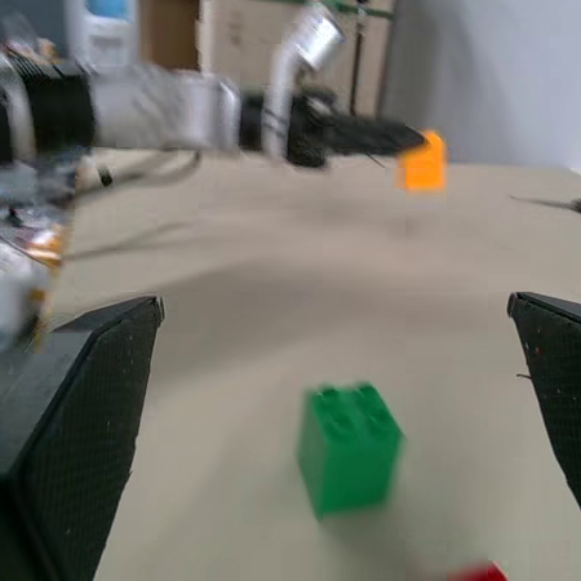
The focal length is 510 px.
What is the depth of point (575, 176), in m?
0.877
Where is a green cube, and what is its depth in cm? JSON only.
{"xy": [350, 433], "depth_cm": 18.8}
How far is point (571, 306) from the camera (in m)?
0.089
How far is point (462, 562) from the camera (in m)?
0.185
